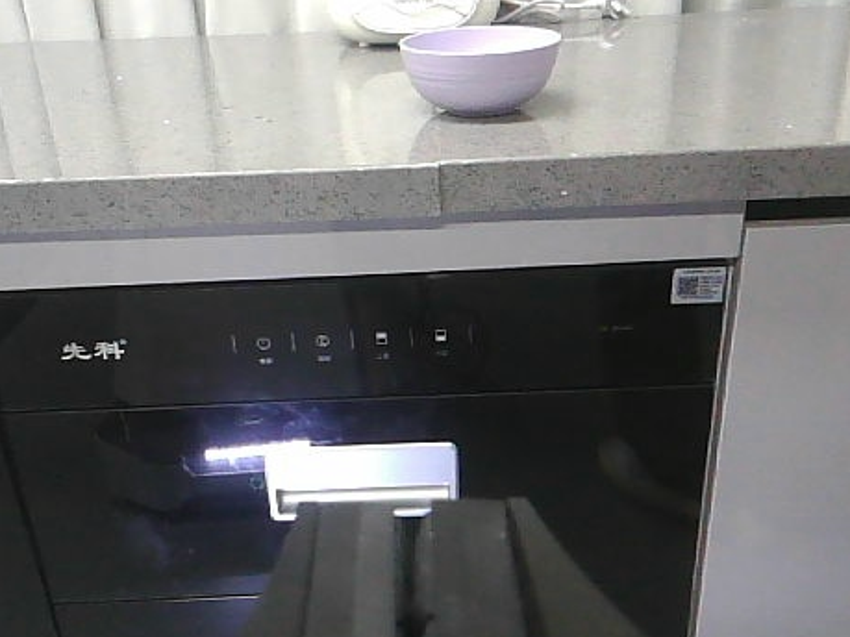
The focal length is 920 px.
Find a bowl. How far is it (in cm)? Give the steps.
Location: (475, 71)
Edges: (406, 71), (550, 71)
Size in the image = 550 - 406 = 144 px
Real size: about 11.6 cm
Distance = focal length * real size / size in the image = 920 * 11.6 / 144 = 74.1 cm
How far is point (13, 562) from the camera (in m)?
0.828
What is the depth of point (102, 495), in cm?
79.9
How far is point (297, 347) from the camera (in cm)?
73.9
